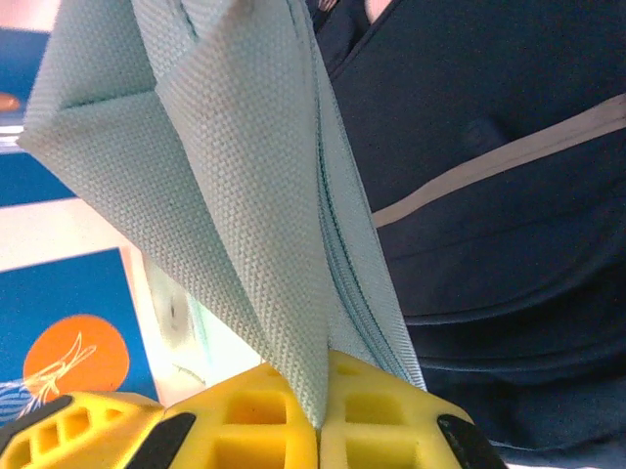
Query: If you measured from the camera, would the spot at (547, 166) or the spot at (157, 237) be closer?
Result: spot at (157, 237)
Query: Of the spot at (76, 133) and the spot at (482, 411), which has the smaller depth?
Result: spot at (76, 133)
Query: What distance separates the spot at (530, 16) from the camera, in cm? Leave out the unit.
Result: 13.1
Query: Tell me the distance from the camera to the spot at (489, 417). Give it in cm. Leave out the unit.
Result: 18.3
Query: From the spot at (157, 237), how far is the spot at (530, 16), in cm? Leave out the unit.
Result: 14.2
